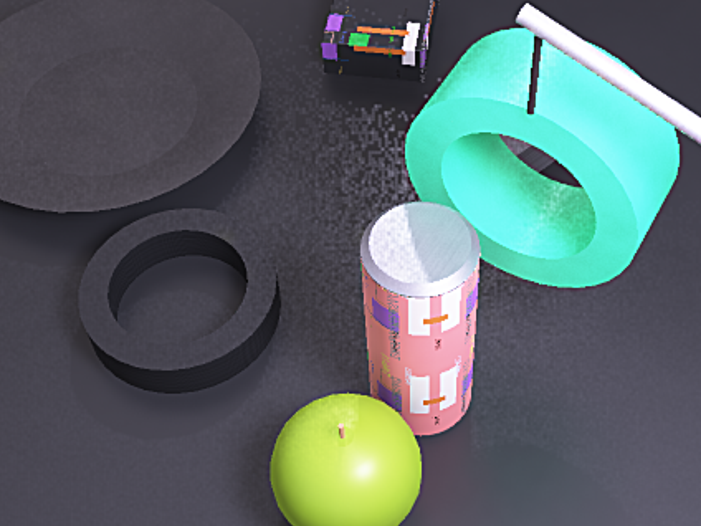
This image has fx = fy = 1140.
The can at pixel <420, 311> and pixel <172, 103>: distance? 31 centimetres
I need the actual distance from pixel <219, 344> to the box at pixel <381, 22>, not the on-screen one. 26 centimetres
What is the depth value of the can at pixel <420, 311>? 50 centimetres
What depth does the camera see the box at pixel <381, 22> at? 74 centimetres
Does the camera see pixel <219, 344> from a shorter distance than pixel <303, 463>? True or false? false
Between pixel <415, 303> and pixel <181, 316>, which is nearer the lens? pixel <415, 303>
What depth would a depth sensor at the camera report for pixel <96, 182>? 70 centimetres
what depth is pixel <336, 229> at 68 centimetres
